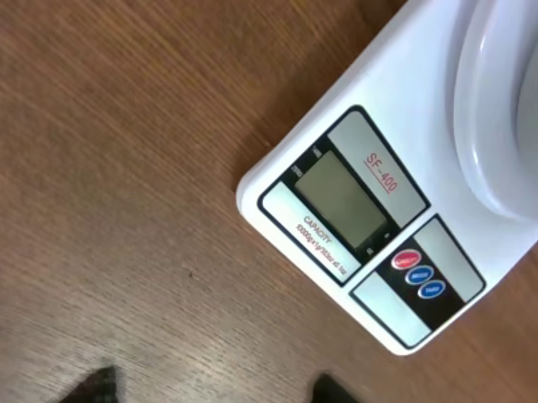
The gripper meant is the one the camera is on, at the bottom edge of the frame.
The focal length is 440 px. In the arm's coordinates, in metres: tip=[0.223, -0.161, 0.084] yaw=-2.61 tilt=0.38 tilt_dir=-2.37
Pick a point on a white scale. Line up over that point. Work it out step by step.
White scale: at (363, 191)
Where the gripper would land: (133, 242)
Gap right in the image ≈ 0.096 m
Gap up in the image ≈ 0.019 m
Image right, in the arm's axes = (cos(yaw), sin(yaw)) = (cos(-2.61), sin(-2.61)) = (-0.862, -0.507)
Image up, in the arm's axes = (-sin(yaw), cos(yaw)) = (0.507, -0.862)
Move = gap right × image right + gap up × image up = 0.096 × (-0.862, -0.507) + 0.019 × (0.507, -0.862) = (-0.073, -0.065) m
New position = tip + move = (0.223, -0.161) + (-0.073, -0.065) = (0.150, -0.226) m
Length of the move = √((-0.073)² + (-0.065)²) = 0.098 m
Lined up already (within 0.02 m)? 0.098 ≥ 0.02, so no
